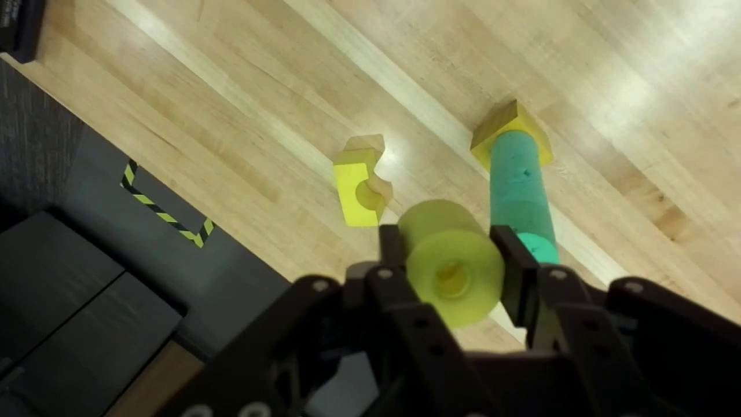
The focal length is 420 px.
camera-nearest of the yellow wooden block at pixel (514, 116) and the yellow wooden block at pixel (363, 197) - The yellow wooden block at pixel (514, 116).
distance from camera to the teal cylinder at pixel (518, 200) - 10 inches.
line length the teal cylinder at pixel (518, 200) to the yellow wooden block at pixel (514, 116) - 5 inches.
